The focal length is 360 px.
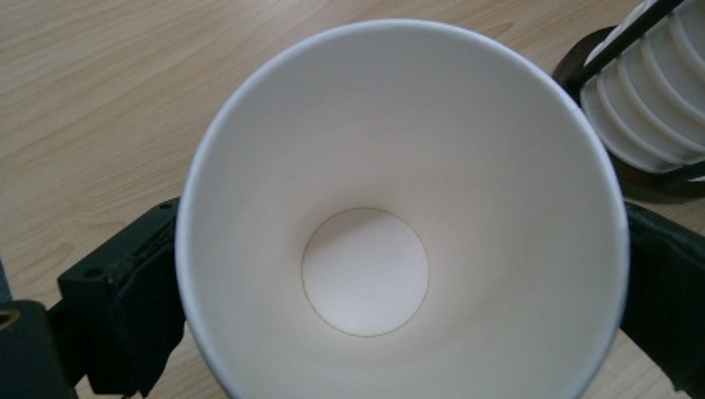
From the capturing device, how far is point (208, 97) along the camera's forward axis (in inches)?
7.84

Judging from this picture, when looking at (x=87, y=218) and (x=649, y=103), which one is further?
(x=87, y=218)

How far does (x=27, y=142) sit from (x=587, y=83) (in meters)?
0.294

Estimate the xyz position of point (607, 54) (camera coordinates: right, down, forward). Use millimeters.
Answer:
(119, -68, 167)

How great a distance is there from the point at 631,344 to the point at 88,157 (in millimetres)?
283

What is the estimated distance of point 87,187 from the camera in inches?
7.11

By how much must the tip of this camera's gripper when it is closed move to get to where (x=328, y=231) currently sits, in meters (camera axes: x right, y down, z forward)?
(-0.021, 0.013, 0.057)

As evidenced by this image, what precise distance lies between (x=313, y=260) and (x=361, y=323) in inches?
1.38

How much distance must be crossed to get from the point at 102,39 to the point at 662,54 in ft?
0.921

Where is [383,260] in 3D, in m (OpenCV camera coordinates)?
(0.014, 0.028, 0.166)

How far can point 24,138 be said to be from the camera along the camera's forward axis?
18.7cm

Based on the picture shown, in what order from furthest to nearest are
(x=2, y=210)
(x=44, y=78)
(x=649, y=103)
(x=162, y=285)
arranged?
(x=44, y=78) > (x=2, y=210) > (x=649, y=103) > (x=162, y=285)

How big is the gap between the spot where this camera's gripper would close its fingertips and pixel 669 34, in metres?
0.137

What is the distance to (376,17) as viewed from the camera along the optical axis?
0.727ft

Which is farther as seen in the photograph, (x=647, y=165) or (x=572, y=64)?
(x=572, y=64)

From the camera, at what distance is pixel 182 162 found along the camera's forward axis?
186 mm

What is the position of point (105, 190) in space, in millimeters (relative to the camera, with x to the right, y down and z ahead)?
(-124, -5, 180)

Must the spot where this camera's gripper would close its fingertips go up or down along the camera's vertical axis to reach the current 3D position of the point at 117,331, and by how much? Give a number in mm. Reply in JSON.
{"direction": "down", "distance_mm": 19}

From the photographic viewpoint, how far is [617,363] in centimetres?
16.5

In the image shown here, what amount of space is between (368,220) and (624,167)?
0.132m

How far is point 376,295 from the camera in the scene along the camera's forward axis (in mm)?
160

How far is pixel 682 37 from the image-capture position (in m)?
0.136

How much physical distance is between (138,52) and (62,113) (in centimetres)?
5.3

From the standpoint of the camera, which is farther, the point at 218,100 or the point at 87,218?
the point at 218,100

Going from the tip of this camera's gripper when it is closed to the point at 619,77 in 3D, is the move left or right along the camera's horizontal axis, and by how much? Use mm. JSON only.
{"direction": "right", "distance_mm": 113}

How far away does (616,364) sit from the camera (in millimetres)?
165

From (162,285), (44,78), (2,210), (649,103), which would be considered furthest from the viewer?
(44,78)
